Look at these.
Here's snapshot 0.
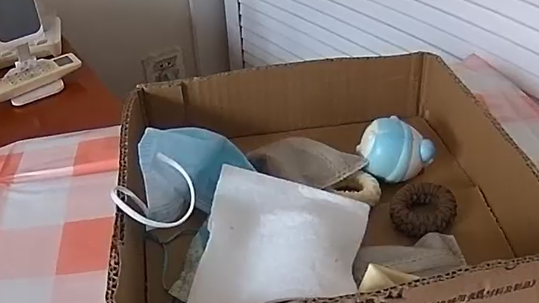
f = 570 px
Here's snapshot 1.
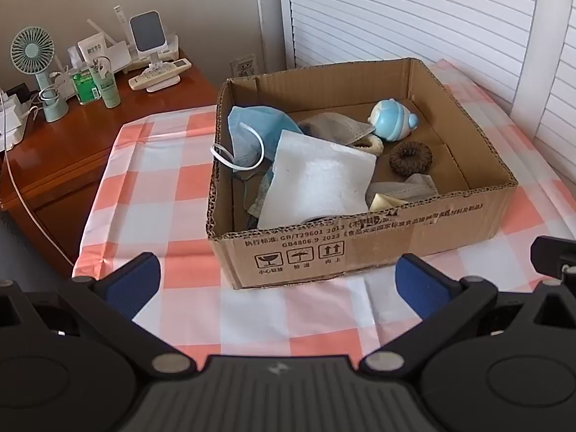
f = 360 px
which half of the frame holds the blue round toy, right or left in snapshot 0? right
